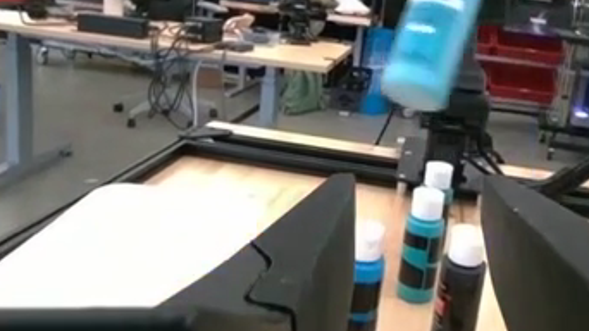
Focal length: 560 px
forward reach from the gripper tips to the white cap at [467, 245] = 253 mm
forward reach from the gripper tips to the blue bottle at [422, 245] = 315 mm
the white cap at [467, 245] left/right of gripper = right
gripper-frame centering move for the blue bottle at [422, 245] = right: 33 mm, then down: 221 mm
